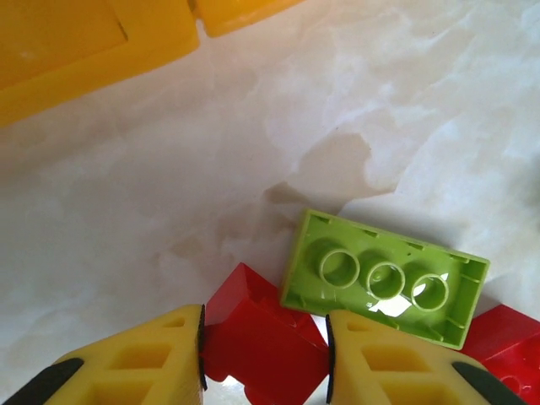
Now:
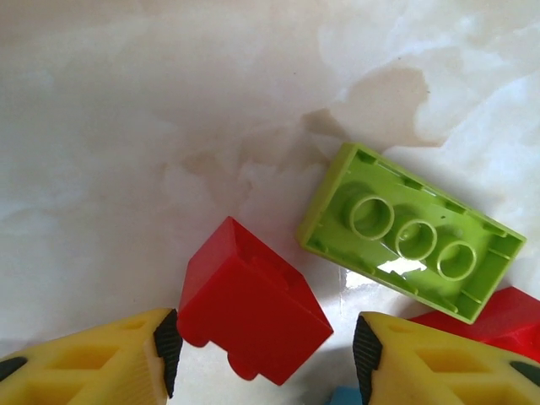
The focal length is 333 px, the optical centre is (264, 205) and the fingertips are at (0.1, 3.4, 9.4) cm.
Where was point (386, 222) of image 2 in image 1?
[354, 270]
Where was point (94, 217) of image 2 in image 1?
[107, 308]
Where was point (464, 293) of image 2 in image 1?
[449, 320]
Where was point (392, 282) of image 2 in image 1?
[376, 320]
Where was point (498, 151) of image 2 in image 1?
[448, 184]
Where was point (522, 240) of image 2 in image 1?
[485, 262]
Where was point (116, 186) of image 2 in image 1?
[122, 279]
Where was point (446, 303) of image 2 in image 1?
[433, 333]
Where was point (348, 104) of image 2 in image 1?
[301, 173]
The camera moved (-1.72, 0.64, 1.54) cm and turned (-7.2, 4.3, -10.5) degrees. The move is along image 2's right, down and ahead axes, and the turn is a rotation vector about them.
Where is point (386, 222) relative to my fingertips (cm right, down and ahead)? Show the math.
Same point in image 1: (354, 270)
Lens distortion: small
Without the rotation = (354, 270) rotated by (7.2, -4.3, 10.5) degrees = (317, 239)
Disparity in x = 317 - 386 = -69 px
Pixels from centre = 317 - 264 = 53 px
Depth = (focal length * move right - pixels from centre * move ahead) / disparity = (333 * (-1.72) - 53 * 1.54) / (-69) = (-572.76 - 81.62) / (-69) = -654.38 / (-69) = 9.5 cm
Right of the camera = (x - centre x) * depth / focal length = (386 - 264) * 9.5 / 333 = 3.5 cm
Down from the camera = (y - centre y) * depth / focal length = (222 - 205) * 9.5 / 333 = 0.5 cm
From the fingertips = (right, down, depth) - fingertips = (3.5, 0.5, 9.5) - (0.1, 3.4, 9.4) = (3.4, -2.9, 0.1) cm
If I closed now, would that point be between the fingertips? no
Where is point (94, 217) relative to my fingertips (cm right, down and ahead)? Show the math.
Same point in image 1: (107, 308)
Lens distortion: small
Without the rotation = (107, 308) rotated by (7.2, -4.3, 10.5) degrees = (67, 234)
Disparity in x = 67 - 94 = -27 px
Pixels from centre = 67 - 264 = -197 px
Depth = (focal length * move right - pixels from centre * move ahead) / disparity = (333 * (-1.72) - (-197) * 1.54) / (-27) = (-572.76 - (-303.38)) / (-27) = -269.38 / (-27) = 10.0 cm
Right of the camera = (x - centre x) * depth / focal length = (94 - 264) * 10.0 / 333 = -5.1 cm
Down from the camera = (y - centre y) * depth / focal length = (217 - 205) * 10.0 / 333 = 0.4 cm
From the fingertips = (right, down, depth) - fingertips = (-5.1, 0.4, 10.0) - (0.1, 3.4, 9.4) = (-5.2, -3.0, 0.6) cm
If I closed now, would that point be between the fingertips? no
